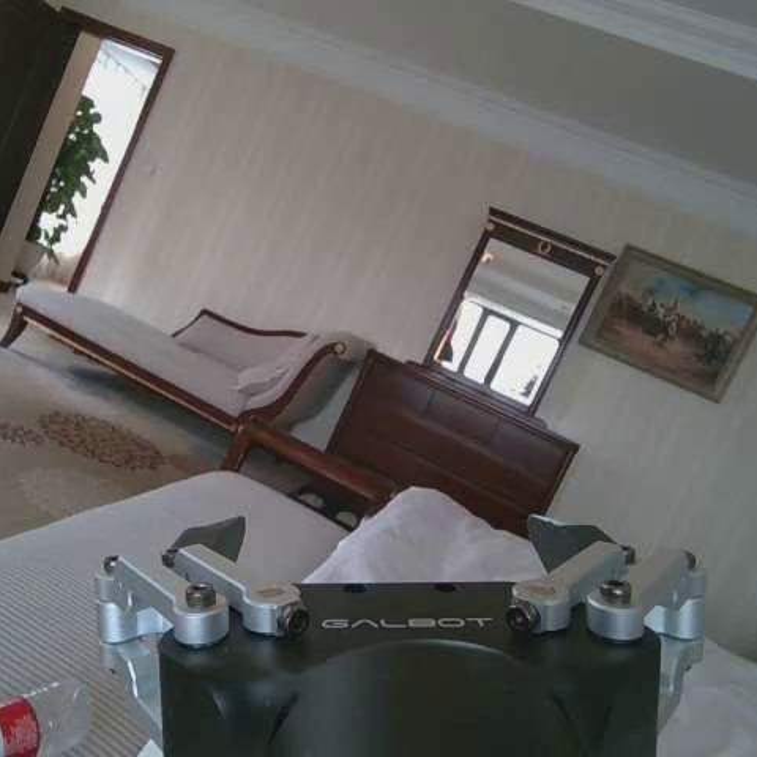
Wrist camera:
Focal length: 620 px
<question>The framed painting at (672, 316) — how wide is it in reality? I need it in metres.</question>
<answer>0.817 metres</answer>
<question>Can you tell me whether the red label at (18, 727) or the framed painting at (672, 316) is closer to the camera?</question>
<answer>the red label</answer>
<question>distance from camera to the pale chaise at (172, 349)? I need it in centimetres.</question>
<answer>358.8 centimetres</answer>
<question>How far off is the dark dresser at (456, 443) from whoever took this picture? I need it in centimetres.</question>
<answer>320.1 centimetres</answer>
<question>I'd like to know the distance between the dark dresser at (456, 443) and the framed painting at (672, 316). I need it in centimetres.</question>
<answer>141.7 centimetres</answer>
